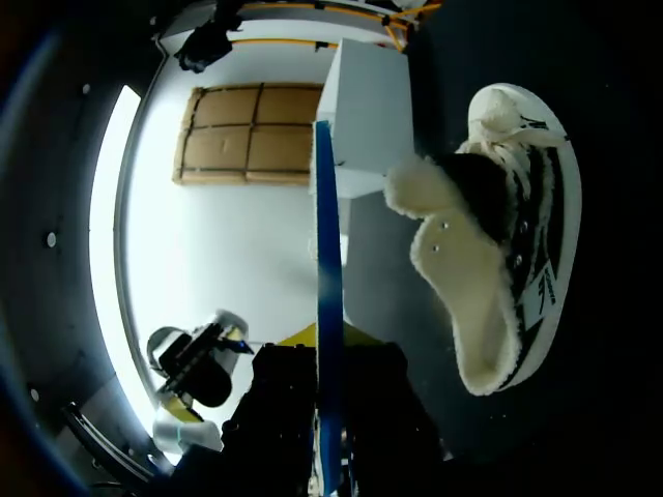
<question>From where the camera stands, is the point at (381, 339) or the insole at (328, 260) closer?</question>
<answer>the insole at (328, 260)</answer>
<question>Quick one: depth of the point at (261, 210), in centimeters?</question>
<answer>145.0 cm</answer>
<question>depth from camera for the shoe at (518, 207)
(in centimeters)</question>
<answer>7.7 cm</answer>
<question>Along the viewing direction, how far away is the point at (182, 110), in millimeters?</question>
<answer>1273 mm</answer>
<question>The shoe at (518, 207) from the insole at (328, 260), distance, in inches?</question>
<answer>3.7 in</answer>
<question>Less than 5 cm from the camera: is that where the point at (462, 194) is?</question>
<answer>no</answer>
